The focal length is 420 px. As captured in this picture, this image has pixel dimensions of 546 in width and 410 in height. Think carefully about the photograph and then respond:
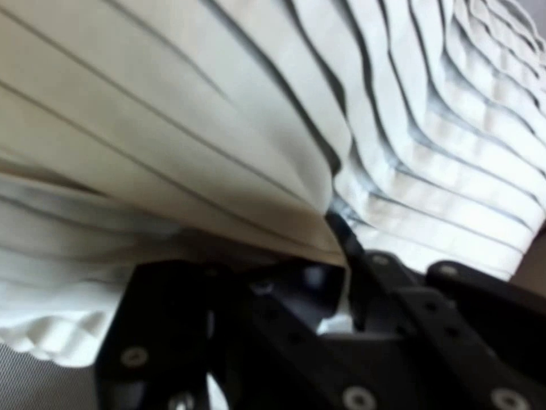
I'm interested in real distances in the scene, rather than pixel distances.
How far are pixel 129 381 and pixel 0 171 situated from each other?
6.7 cm

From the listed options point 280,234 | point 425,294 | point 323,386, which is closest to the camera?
point 323,386

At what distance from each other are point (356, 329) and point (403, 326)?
0.017 meters

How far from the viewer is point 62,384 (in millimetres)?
249

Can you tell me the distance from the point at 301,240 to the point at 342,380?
2.66 inches

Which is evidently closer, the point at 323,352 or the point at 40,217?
the point at 323,352

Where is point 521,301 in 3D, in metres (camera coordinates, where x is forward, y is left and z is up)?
(0.111, -0.063, -0.025)

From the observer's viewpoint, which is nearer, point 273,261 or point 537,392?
point 537,392

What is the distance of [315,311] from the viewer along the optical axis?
9.6cm

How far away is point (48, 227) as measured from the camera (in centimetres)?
11.4

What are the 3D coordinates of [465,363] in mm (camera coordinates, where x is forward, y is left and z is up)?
(80, -36, -29)

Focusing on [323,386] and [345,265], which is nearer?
[323,386]

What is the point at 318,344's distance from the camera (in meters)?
0.086

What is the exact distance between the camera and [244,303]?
0.104 metres

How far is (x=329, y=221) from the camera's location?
0.155 m

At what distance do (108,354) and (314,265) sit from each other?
66 mm

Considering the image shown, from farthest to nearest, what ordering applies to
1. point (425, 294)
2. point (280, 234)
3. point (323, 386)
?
1. point (280, 234)
2. point (425, 294)
3. point (323, 386)

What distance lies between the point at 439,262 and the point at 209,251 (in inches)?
2.79

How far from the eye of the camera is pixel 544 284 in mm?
359

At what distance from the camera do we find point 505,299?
0.366 feet

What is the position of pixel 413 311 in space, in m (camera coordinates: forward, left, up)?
(0.098, -0.032, -0.024)

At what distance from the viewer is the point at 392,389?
0.237 ft
